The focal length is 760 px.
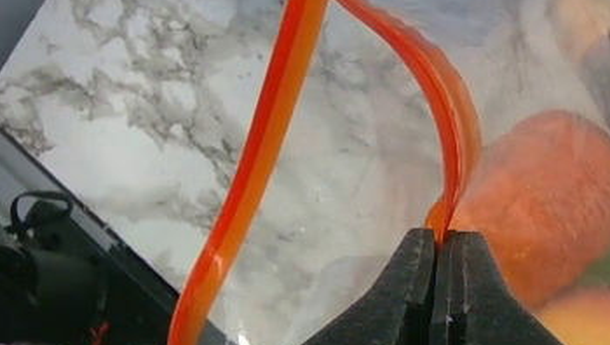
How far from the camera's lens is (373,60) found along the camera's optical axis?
50.7 cm

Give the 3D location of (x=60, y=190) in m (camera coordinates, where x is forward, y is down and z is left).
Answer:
(0.656, 0.014, 0.188)

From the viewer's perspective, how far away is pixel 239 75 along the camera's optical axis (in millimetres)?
575

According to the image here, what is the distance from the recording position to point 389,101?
49.1 centimetres

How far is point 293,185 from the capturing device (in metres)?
0.521

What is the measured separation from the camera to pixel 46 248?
0.626 metres

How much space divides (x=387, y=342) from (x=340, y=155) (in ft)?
1.364

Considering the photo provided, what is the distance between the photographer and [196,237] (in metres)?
0.559

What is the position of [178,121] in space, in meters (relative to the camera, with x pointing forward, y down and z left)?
(0.600, -0.039, 0.090)

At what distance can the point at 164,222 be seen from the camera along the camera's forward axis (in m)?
0.581

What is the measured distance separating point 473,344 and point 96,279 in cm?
52.4

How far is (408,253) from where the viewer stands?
12.6cm

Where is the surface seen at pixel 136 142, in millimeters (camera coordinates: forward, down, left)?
(620, -24, 124)

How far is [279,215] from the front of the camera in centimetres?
52.1
